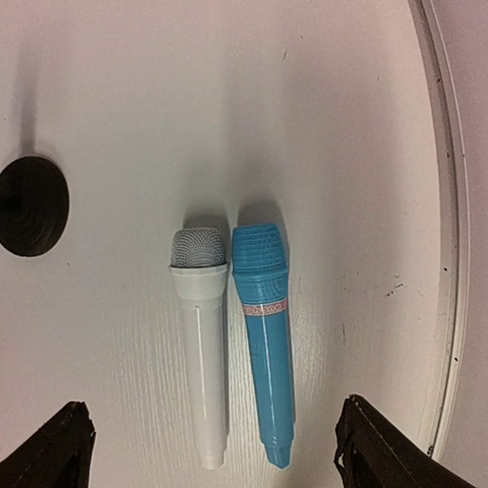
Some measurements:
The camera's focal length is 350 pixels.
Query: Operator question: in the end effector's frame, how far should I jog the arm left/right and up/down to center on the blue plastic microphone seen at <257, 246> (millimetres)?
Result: In the gripper's own frame, pointing the fingers straight at the blue plastic microphone seen at <257, 246> calls for a shift of 35 millimetres to the right and 31 millimetres down.
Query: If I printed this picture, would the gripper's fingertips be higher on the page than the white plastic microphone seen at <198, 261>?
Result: No.
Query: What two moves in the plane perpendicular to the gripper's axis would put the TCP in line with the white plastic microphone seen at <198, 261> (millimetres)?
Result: Move the gripper 10 millimetres to the left and 43 millimetres down.
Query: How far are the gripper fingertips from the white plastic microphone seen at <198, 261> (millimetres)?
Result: It's 181 millimetres.
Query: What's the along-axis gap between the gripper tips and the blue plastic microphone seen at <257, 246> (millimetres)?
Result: Approx. 176 millimetres.
